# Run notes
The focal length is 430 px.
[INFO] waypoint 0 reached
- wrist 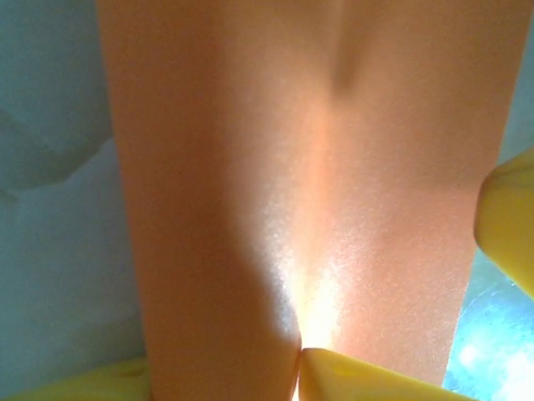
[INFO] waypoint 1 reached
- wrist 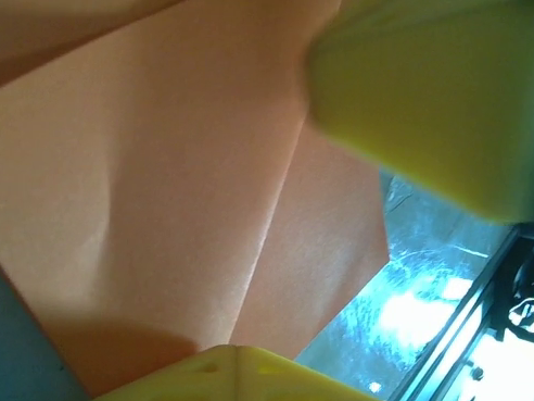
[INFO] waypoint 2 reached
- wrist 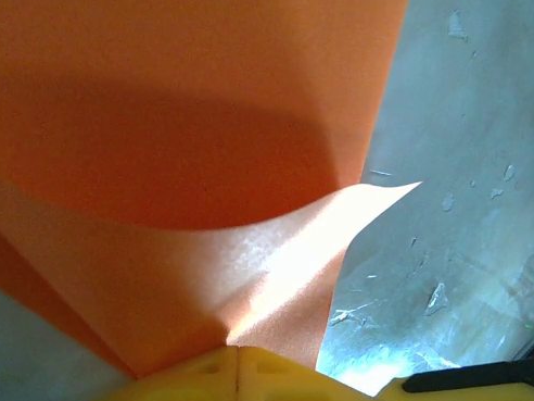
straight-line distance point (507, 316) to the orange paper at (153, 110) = 0.250 metres
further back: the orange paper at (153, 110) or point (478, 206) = point (478, 206)
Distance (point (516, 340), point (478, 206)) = 0.166 metres
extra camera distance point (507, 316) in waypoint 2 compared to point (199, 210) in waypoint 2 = 0.173 metres
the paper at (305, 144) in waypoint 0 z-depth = 0.074 metres
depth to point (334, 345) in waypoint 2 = 0.122 metres
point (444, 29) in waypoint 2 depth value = 0.110 metres
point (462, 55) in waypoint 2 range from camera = 0.120 metres
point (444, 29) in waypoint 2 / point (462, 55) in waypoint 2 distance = 0.013 metres
